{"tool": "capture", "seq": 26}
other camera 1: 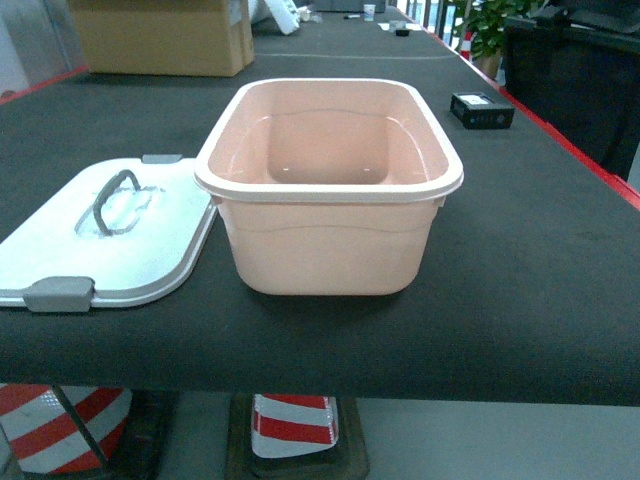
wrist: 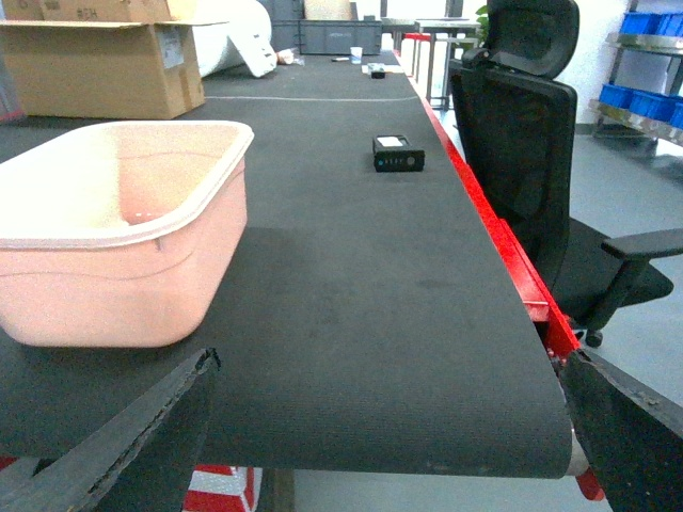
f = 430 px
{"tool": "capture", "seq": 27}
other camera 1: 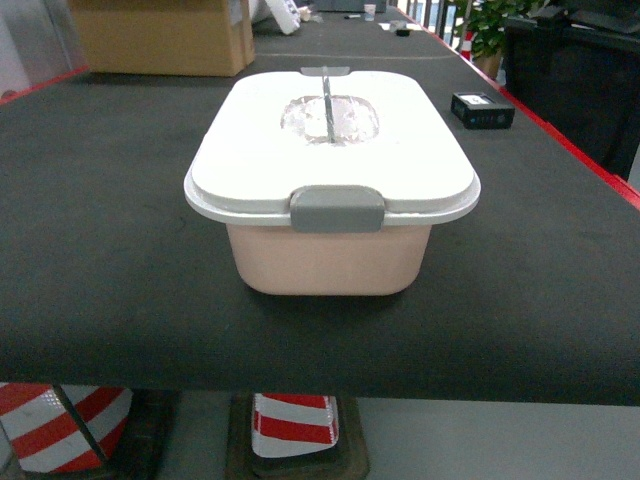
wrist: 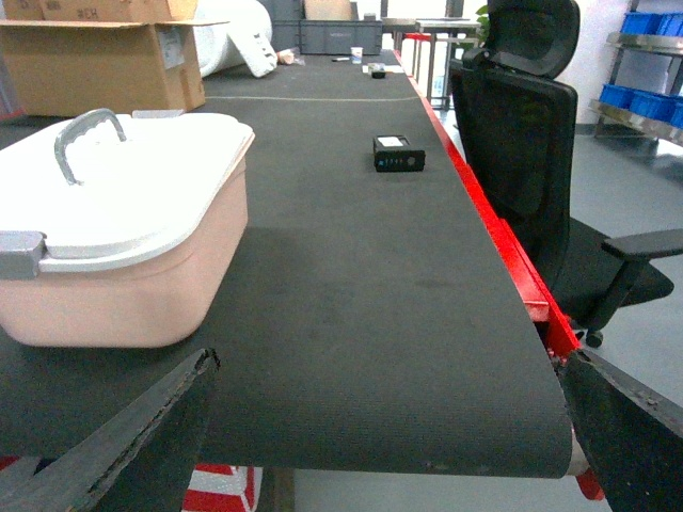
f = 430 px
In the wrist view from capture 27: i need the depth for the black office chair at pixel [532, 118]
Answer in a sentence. Seen from the camera, the black office chair at pixel [532, 118] lies at a depth of 35.1 inches.
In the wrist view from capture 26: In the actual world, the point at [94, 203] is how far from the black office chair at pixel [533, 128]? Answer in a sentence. A string stretched from the point at [94, 203] to the black office chair at pixel [533, 128] would measure 32.6 inches.
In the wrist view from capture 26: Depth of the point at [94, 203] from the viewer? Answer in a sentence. In camera coordinates, the point at [94, 203] has a depth of 22.3 inches.
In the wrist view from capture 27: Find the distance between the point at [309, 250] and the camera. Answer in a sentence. In camera coordinates, the point at [309, 250] has a depth of 23.1 inches.
